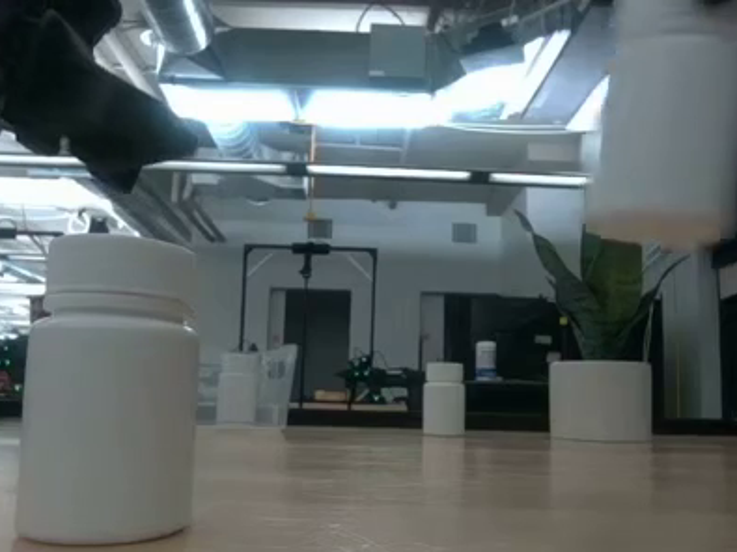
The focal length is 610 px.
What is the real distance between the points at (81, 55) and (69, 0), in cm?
6.1
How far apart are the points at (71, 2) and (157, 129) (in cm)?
10.6
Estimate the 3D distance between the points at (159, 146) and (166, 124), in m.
0.041
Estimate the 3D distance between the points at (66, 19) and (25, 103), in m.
0.086
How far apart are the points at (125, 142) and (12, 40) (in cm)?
8.0
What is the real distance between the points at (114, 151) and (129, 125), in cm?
5.6
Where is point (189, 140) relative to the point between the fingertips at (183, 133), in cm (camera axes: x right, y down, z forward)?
-0.1, -0.1, 1.5
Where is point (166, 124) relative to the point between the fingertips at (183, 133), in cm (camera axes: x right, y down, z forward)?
-0.4, 0.1, -1.9
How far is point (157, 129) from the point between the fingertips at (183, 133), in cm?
1.9
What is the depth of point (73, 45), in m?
0.324
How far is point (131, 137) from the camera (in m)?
0.378
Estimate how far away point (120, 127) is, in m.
0.332
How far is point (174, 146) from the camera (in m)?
0.369
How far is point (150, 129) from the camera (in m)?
0.337
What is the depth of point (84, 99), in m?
0.330
